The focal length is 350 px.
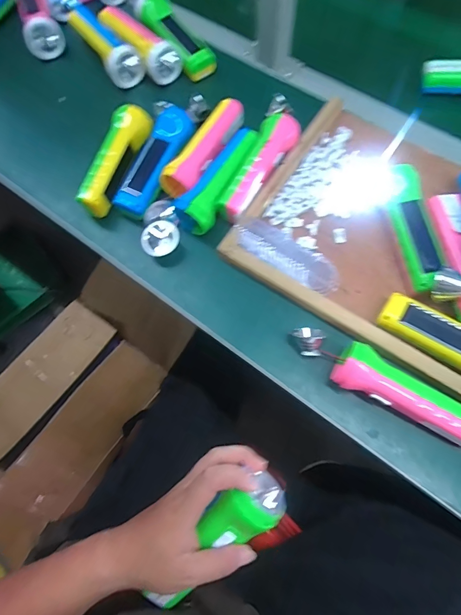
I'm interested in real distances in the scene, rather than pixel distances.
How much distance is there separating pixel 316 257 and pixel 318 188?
10.5 centimetres

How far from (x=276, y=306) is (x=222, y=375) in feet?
1.394

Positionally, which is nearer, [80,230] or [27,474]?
[80,230]

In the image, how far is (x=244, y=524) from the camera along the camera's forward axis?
0.975 ft

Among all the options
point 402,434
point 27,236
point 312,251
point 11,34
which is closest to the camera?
point 402,434

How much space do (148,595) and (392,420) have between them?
0.986ft

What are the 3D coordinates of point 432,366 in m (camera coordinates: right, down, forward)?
(0.222, 0.065, 0.386)

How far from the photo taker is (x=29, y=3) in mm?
618

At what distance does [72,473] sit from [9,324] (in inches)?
23.47

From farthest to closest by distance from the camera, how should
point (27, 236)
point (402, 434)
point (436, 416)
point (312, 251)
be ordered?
point (27, 236), point (312, 251), point (402, 434), point (436, 416)

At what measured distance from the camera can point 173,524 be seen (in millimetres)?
286

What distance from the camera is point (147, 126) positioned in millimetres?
500

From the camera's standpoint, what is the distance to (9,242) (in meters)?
1.235

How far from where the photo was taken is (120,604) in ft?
1.069

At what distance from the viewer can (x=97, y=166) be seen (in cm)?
46.1

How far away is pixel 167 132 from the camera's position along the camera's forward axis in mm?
481

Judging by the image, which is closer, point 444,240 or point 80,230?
point 444,240

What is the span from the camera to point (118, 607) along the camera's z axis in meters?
0.324

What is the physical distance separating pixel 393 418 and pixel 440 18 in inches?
31.06

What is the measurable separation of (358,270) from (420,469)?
23.3 centimetres

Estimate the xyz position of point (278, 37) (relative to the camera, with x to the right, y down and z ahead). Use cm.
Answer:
(7.1, -40.5, 52.5)

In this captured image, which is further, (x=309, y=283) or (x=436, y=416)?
(x=309, y=283)

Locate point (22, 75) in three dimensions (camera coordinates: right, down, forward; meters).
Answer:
(-0.367, -0.409, 0.618)
